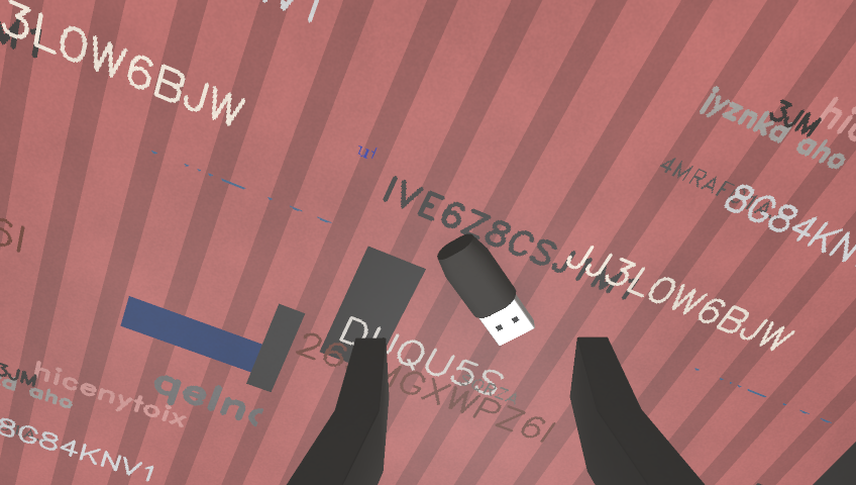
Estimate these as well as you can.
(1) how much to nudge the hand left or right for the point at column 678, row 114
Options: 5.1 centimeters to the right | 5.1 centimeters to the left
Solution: 5.1 centimeters to the right
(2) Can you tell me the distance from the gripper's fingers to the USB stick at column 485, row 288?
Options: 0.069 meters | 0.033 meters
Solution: 0.033 meters
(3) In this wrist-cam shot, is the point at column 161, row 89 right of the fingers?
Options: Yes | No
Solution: No
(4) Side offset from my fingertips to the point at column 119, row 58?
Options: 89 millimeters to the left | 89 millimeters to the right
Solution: 89 millimeters to the left
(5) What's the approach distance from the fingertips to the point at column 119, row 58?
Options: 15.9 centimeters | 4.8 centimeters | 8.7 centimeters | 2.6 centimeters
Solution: 4.8 centimeters
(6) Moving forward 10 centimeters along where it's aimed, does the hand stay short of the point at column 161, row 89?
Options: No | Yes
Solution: No
